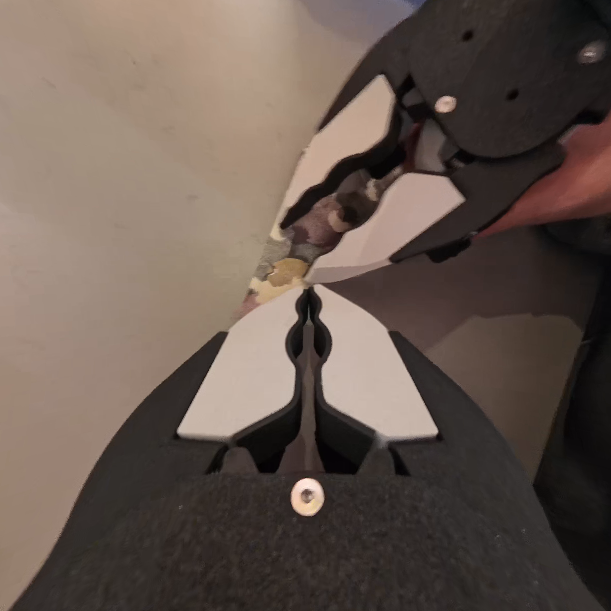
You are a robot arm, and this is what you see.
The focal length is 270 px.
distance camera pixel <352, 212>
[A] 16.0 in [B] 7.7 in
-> B
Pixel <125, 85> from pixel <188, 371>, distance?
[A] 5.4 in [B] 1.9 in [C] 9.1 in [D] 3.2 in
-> C
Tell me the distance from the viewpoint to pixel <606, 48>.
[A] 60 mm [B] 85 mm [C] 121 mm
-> B
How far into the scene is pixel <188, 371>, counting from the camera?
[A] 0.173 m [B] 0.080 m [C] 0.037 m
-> B
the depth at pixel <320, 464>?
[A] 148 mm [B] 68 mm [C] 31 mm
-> A
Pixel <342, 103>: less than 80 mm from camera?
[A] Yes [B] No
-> B
